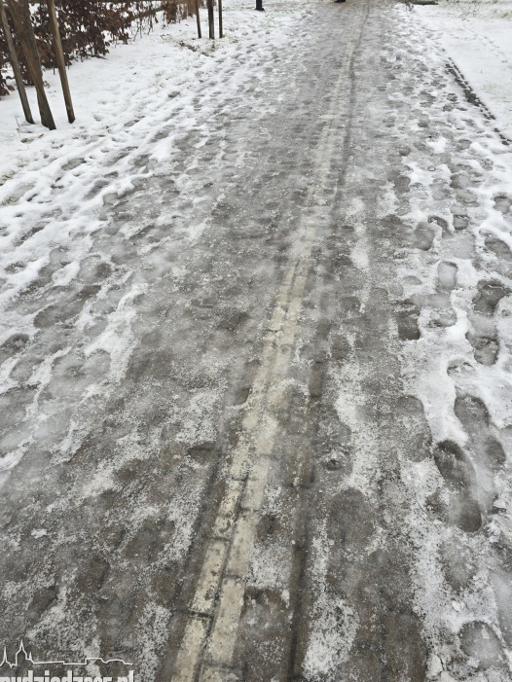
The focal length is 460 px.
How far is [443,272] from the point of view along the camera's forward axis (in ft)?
11.4

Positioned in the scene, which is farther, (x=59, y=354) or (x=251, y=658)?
(x=59, y=354)

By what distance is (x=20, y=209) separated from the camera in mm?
4410

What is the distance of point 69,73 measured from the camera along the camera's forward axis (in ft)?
28.2

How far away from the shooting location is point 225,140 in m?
5.96

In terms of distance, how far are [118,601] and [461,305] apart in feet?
8.90

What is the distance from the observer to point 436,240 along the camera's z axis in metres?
3.85

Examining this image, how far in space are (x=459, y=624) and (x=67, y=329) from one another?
104 inches

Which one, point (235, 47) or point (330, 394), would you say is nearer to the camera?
point (330, 394)

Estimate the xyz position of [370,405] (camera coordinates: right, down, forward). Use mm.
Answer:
(616, 347, 2473)

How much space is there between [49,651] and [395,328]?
7.99 feet

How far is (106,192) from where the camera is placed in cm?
475

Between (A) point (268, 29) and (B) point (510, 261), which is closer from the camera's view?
(B) point (510, 261)

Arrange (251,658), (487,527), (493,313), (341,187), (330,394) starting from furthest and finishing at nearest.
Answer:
(341,187) > (493,313) > (330,394) > (487,527) > (251,658)

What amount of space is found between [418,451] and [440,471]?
13 cm

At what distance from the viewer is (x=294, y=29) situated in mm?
13593

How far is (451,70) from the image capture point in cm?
907

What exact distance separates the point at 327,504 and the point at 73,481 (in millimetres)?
1172

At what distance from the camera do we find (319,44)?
1139cm

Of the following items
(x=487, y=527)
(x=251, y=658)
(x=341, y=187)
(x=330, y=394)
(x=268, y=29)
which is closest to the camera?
(x=251, y=658)

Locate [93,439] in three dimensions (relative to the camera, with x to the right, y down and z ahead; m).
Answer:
(-0.82, 0.50, 2.33)

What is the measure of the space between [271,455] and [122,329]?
55.0 inches

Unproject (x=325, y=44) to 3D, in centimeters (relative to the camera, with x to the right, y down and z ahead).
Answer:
(170, -725, 1135)
